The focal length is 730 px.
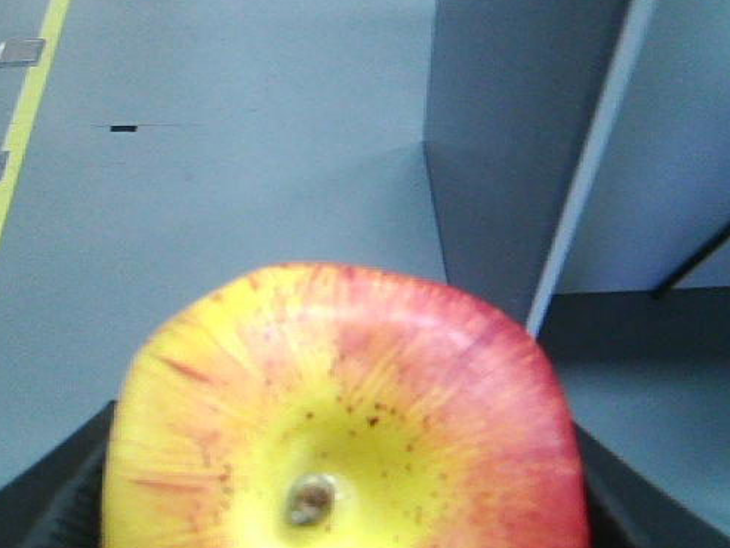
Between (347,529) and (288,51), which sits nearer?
(347,529)

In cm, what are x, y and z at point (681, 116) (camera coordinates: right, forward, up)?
(48.1, 113.7, 24.0)

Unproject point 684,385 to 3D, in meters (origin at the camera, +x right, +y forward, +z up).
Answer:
(0.599, 1.403, -0.210)

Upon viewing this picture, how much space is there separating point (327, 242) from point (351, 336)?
4.844ft

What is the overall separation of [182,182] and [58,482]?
165.2cm

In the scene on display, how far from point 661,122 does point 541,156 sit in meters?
0.384

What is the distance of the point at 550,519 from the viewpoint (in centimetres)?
9.8

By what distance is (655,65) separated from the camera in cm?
105.1

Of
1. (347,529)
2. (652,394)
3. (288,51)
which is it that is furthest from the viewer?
(288,51)

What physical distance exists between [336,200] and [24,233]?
69.3cm

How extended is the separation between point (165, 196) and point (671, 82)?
3.525 feet

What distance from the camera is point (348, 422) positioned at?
10.2 centimetres

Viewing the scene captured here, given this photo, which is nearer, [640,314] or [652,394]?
[652,394]

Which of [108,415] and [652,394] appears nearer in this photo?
[108,415]

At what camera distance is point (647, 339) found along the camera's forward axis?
1.465 metres

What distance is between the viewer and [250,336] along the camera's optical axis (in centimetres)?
10.3

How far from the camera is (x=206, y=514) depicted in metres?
0.094

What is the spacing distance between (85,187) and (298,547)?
171.8 centimetres

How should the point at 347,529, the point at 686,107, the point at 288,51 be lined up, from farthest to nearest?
1. the point at 288,51
2. the point at 686,107
3. the point at 347,529

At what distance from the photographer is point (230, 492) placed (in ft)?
0.315

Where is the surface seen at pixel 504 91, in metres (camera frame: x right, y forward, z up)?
(0.187, 0.996, 0.248)

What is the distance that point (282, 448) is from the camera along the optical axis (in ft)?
0.328

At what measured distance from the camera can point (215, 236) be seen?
5.200ft
